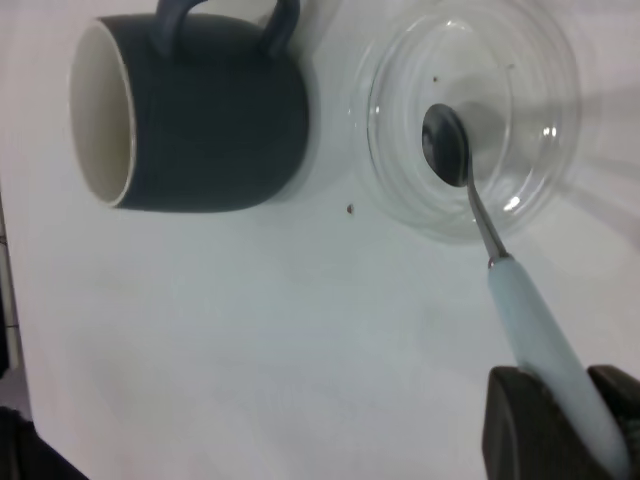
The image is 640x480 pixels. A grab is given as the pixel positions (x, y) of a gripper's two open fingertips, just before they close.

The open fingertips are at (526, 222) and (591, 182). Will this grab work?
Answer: No

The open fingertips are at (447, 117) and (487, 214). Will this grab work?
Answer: No

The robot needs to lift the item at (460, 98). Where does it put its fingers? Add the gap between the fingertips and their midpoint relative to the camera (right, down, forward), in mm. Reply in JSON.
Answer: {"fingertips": [[429, 187], [510, 139]], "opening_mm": 38, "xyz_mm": [54, -29, 217]}

